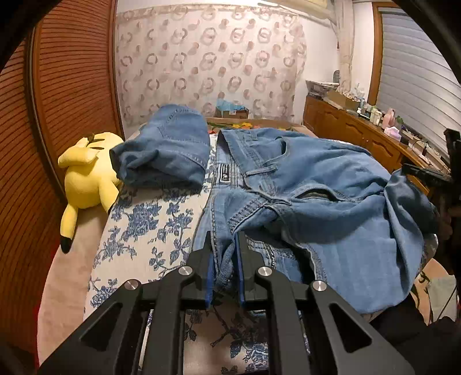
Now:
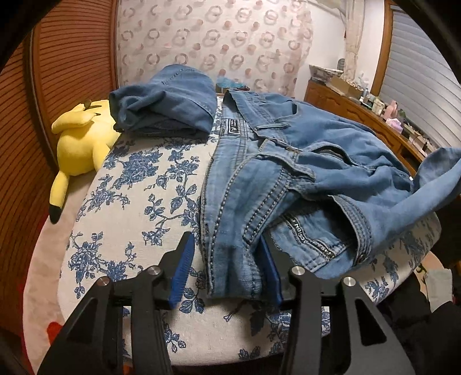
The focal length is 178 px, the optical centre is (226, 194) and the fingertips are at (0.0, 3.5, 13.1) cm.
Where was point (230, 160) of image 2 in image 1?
[219, 214]
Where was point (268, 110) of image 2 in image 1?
[258, 151]
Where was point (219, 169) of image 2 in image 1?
[208, 223]
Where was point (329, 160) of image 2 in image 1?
[311, 206]
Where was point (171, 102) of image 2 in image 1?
[165, 160]
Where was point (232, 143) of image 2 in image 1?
[223, 193]
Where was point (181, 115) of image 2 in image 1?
[174, 171]
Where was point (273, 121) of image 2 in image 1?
[262, 164]
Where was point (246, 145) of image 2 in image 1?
[235, 195]
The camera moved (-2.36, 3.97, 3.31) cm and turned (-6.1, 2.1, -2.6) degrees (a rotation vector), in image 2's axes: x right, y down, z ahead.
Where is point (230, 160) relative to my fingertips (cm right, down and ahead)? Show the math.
In image 1: (219, 214)
Lens distortion: small
Without the rotation = (219, 214) rotated by (6.1, -2.1, 2.6) degrees = (212, 195)
Disparity in y = 195 - 160 = 35 px
Pixels from centre = 195 - 194 = 1 px
Depth = (focal length · move down - pixels from centre · move ahead) / disparity = (178 · 3.97 - 1 · 3.31) / 35 = (706.66 - 3.31) / 35 = 703.35 / 35 = 20.1 cm
Right of the camera = (x - centre x) · depth / focal length = (230 - 226) · 20.1 / 178 = 0.5 cm
Down from the camera = (y - centre y) · depth / focal length = (160 - 194) · 20.1 / 178 = -3.8 cm
From the fingertips = (right, down, depth) - fingertips = (0.5, -3.8, 20.1) - (0.0, 3.5, 13.1) = (0.5, -7.3, 7.0) cm
Would closing now pinch that exact spot? no
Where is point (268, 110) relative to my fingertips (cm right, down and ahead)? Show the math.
In image 1: (258, 151)
Lens distortion: too large to triangulate
Depth by eye ≈ 29.6 cm
Right of the camera ≈ 7.8 cm
Down from the camera ≈ -15.4 cm
From the fingertips = (right, down, depth) - fingertips = (7.8, -15.4, 29.6) - (0.0, 3.5, 13.1) = (7.8, -18.9, 16.5) cm
Would closing now pinch that exact spot? no
